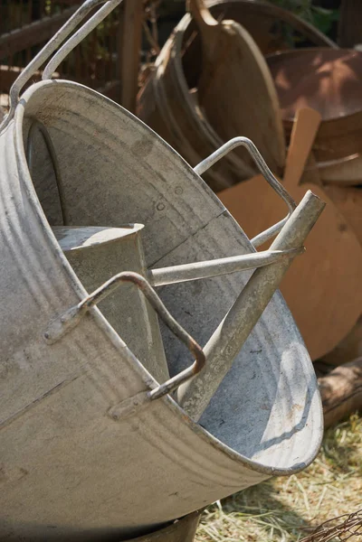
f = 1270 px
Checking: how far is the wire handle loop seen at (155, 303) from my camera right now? Approximately 1.54 m
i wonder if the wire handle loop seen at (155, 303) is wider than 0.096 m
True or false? True
